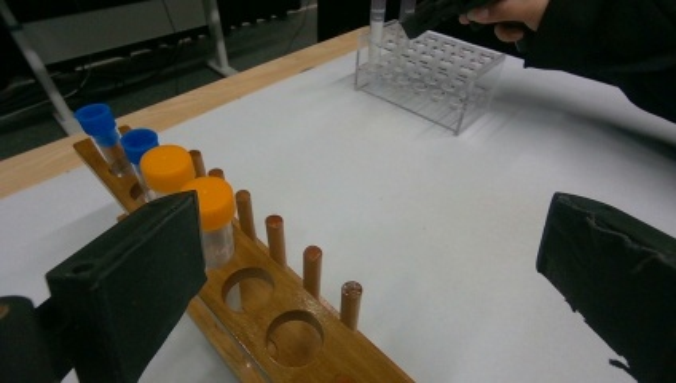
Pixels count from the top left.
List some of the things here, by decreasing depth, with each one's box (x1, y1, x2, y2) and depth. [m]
clear test tube: [368, 0, 386, 65], 0.412 m
clear plastic tube rack: [356, 21, 505, 136], 0.370 m
clear test tube: [75, 104, 131, 177], 0.179 m
clear test tube: [121, 128, 159, 201], 0.169 m
clear test tube: [140, 145, 196, 199], 0.146 m
wooden test tube rack: [73, 139, 413, 383], 0.142 m
clear test tube: [182, 176, 236, 268], 0.135 m

